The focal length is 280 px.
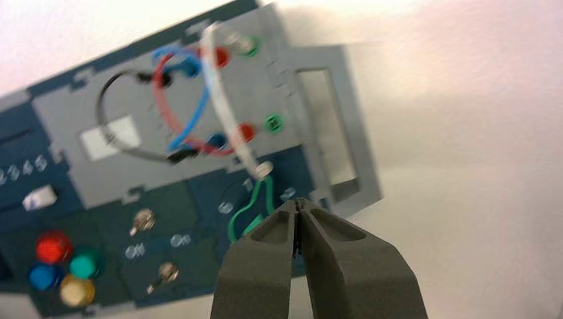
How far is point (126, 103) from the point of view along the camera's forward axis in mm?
225

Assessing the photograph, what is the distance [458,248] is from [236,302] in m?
0.328

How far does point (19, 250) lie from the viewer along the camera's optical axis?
0.268 metres

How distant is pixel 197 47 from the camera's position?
0.207 m

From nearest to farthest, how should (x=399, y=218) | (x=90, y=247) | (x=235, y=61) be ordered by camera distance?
(x=235, y=61) → (x=90, y=247) → (x=399, y=218)

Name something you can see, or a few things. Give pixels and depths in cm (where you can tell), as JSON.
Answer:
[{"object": "grey end handle", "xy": [346, 127], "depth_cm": 21.0}, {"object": "green knob", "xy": [253, 224]}]

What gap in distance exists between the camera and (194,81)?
8.42 inches

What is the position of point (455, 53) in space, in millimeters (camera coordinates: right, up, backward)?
(167, 100, -267)

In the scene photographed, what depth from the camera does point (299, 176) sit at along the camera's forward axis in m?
0.223

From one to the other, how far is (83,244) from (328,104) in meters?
0.271

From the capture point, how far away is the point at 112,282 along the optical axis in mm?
270

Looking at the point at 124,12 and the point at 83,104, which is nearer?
the point at 83,104

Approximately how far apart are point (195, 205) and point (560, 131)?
353mm

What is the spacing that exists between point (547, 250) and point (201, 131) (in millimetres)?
378

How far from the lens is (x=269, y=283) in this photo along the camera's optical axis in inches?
2.74

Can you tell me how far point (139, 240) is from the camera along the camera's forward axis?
255 millimetres

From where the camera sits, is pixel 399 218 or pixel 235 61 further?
pixel 399 218

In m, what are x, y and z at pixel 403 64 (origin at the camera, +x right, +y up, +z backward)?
(0.121, 0.091, -0.274)
